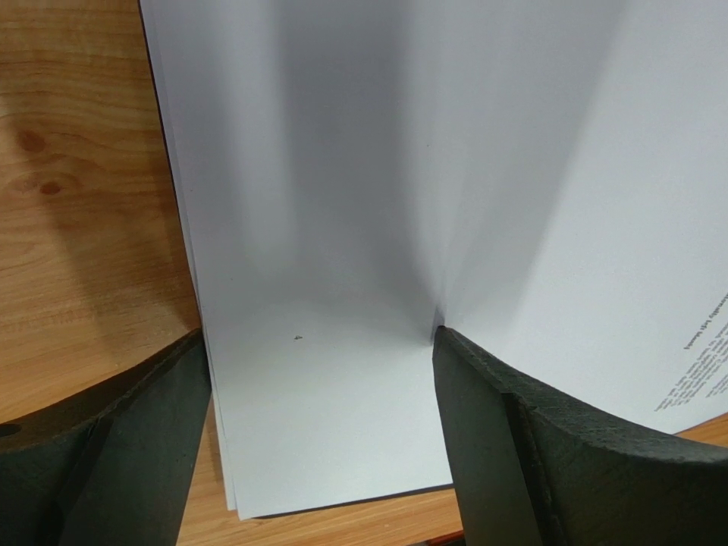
**How far are the fingers' ends from the sheets @ (345, 171)? A rough figure will do.**
About 5 centimeters.

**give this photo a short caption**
dark gripper fingers reaching over white pages on a wooden surface.

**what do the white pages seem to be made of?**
they look like they're made of paper.

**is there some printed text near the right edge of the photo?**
yes, there is

